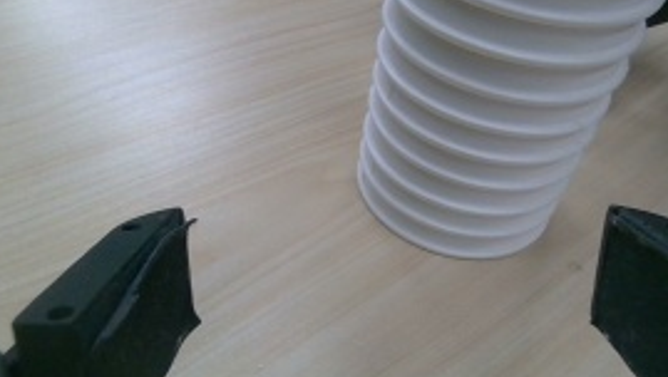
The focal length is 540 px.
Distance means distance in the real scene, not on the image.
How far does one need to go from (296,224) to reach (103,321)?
15.6cm

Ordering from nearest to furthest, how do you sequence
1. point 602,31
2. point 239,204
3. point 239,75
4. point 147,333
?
point 147,333
point 602,31
point 239,204
point 239,75

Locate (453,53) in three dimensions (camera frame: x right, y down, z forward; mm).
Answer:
(37, -42, 168)

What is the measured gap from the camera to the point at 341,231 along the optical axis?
0.224m

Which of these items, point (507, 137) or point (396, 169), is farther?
point (396, 169)

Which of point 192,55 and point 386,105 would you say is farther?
point 192,55

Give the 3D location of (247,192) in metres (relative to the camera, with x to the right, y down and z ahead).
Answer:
(-0.038, 0.002, 0.236)

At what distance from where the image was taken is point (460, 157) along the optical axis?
188 mm

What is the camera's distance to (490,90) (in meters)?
0.167

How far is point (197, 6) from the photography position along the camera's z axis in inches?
13.94

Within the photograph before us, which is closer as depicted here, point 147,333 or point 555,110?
point 147,333

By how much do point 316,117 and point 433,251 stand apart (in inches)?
3.92

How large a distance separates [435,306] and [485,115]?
2.90 inches

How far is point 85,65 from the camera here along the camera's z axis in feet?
0.960

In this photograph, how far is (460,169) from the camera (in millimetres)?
191

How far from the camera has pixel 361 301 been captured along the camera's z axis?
0.200m

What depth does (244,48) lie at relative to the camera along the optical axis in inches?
12.64

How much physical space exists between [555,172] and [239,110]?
15.6cm

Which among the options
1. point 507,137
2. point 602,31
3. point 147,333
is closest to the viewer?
point 147,333

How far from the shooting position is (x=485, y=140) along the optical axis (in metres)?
0.181

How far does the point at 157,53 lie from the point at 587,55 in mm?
233

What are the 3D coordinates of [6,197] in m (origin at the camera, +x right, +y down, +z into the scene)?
(-0.134, 0.004, 0.220)
